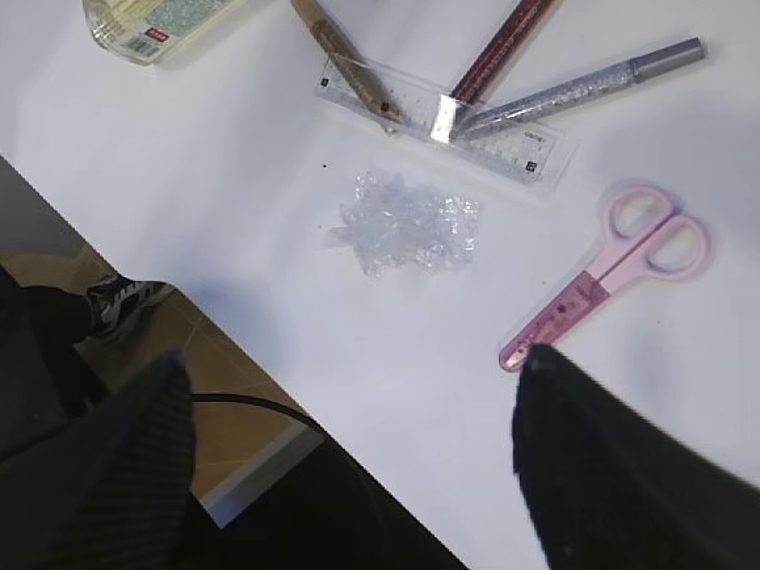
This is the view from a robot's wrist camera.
> Suppose you stand behind the camera facing the same way. Which shoulder, right or left, is the pink-handled scissors at [622, 262] farther from?
Left
> Which direction, right or left, would you tug the pink-handled scissors at [622, 262] to get it nearer the middle of the image?
Left
